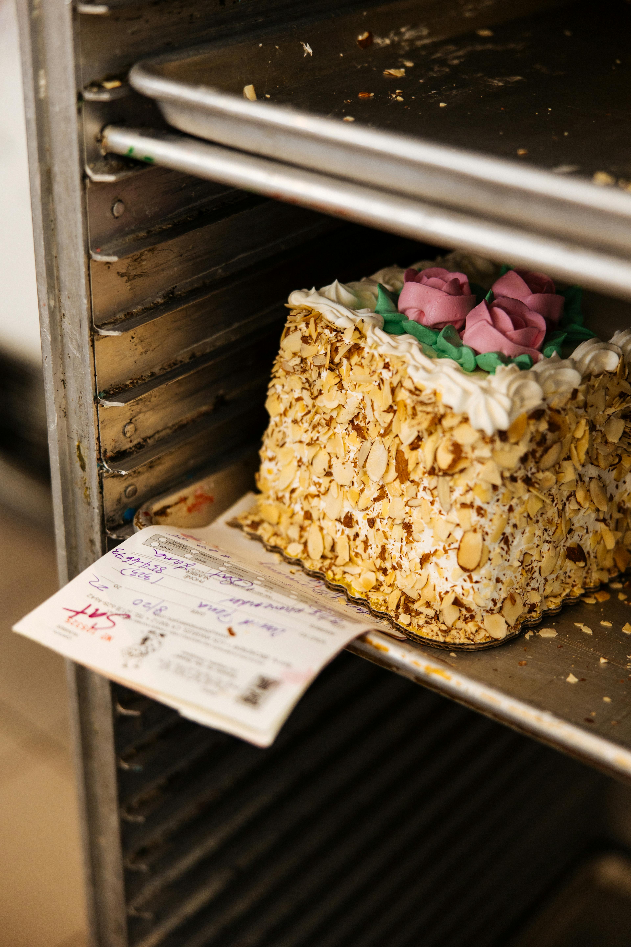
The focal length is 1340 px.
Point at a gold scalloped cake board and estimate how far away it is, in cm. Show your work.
Pixel: (403, 628)
Edges: (230, 526), (613, 580)
Size in the image = sqrt((613 - 230)^2 + (580 - 526)^2) = 387 px
Actual size: about 20.6 cm
Distance = focal length * actual size / size in the image = 1340 * 20.6 / 387 = 71.3 cm
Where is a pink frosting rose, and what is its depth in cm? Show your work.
Pixel: (504, 329)
Edges: (466, 324), (545, 333)
Size in the image = sqrt((545 - 466)^2 + (333 - 324)^2) = 80 px
Actual size: about 4.0 cm
Distance = focal length * actual size / size in the image = 1340 * 4.0 / 80 = 67.0 cm
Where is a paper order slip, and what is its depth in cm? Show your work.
Pixel: (201, 625)
Edges: (36, 608), (377, 625)
Size in the image = sqrt((377 - 36)^2 + (625 - 608)^2) = 341 px
Actual size: about 16.8 cm
Distance = focal length * actual size / size in the image = 1340 * 16.8 / 341 = 66.0 cm
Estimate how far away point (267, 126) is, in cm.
61.6
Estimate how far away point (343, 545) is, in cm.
72.9
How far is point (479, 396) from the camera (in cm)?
63.9
